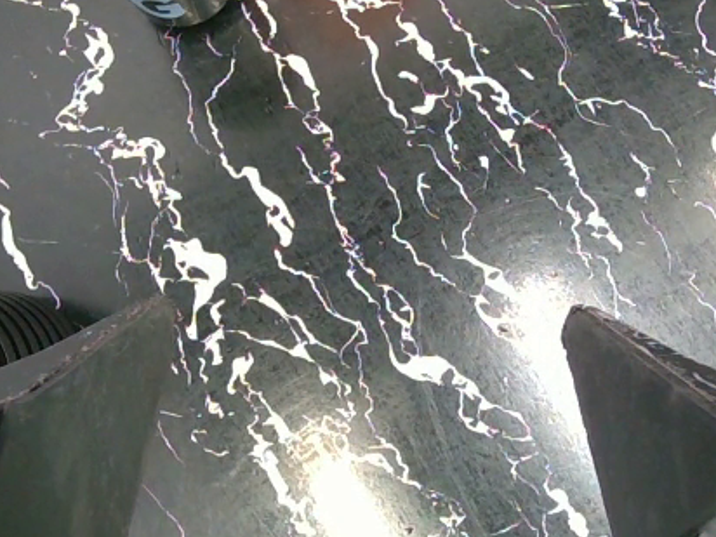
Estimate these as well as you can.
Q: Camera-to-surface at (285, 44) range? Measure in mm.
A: 405 millimetres
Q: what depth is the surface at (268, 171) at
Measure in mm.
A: 396 millimetres
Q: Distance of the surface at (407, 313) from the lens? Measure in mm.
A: 381 millimetres
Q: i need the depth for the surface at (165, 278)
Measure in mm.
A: 393 millimetres
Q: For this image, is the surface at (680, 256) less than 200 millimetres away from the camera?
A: No
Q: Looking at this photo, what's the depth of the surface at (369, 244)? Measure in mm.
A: 387 millimetres
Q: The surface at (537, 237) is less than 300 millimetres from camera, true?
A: No
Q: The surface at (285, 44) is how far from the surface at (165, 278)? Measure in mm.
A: 157 millimetres
